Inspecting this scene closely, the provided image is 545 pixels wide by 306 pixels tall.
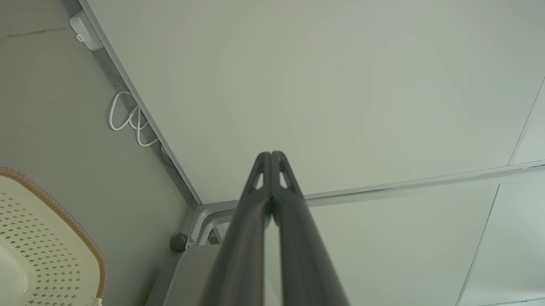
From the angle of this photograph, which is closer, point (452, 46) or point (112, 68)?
point (452, 46)

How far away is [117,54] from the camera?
62.8cm

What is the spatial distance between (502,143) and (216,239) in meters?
1.20

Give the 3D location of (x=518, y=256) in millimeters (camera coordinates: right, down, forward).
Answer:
(1234, 523, 1086)

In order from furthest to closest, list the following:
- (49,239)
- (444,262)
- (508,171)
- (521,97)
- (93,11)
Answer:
(444,262)
(508,171)
(521,97)
(93,11)
(49,239)

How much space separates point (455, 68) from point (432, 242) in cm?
83.1

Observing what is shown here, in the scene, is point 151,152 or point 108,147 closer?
point 108,147

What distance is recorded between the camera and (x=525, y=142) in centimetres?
73.9

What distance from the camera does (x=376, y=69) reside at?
0.63 m

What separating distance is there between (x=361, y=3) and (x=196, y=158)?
69.4cm

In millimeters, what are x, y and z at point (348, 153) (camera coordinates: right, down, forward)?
(266, 1, 804)

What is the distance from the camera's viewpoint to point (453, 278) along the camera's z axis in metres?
1.25

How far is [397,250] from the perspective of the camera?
1.11 meters

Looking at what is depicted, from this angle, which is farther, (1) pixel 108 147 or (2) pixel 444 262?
(2) pixel 444 262

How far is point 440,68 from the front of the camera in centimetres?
61.4

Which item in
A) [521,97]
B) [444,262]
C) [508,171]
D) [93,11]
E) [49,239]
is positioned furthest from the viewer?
[444,262]

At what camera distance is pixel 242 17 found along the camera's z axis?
563mm

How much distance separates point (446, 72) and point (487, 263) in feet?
3.70

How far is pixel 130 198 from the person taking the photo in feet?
2.35

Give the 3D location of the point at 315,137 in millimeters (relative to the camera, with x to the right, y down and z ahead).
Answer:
(144, -52, 770)

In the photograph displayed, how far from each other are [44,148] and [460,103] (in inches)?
43.03

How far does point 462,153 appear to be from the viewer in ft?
2.56

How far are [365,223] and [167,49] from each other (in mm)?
989
